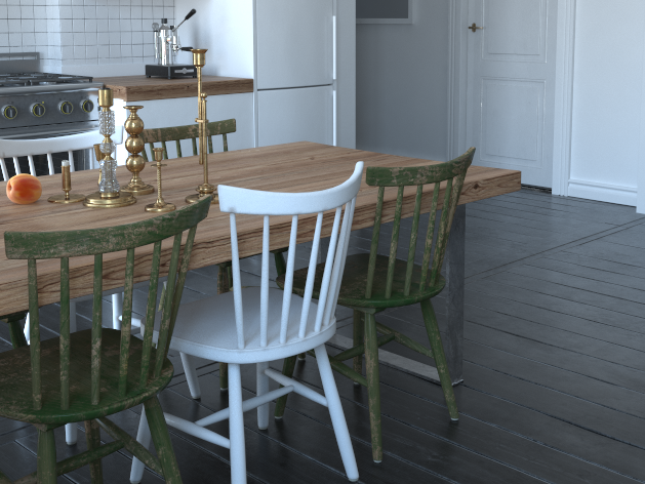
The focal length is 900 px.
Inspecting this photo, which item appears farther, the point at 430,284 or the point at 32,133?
the point at 32,133

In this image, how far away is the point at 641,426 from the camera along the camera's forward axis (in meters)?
2.73

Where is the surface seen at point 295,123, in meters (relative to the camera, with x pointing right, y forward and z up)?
(-0.15, 5.00, 0.66)

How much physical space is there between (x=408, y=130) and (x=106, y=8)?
9.41ft

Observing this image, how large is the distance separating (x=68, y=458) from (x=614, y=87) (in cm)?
460

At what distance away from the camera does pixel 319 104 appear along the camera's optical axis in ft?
16.8

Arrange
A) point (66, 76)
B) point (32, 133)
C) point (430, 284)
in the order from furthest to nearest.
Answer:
point (66, 76)
point (32, 133)
point (430, 284)

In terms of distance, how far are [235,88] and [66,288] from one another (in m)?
3.10

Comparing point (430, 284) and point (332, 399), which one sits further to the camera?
point (430, 284)

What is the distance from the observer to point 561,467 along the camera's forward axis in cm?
250

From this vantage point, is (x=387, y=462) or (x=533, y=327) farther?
(x=533, y=327)

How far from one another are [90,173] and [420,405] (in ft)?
4.15

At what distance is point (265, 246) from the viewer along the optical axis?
2.04 meters

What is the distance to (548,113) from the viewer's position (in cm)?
614

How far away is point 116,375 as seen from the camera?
6.54ft

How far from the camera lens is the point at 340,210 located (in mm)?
2139

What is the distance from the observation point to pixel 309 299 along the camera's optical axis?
85.3 inches

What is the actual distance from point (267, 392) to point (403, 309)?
4.07 feet

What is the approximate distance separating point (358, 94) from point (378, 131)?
367 millimetres

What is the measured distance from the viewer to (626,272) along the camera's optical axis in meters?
4.30

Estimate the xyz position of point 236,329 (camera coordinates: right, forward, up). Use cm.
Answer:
(-20, 213, -20)

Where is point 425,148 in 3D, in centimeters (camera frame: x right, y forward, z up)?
(79, 692, 72)

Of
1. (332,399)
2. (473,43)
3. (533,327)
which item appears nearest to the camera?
(332,399)
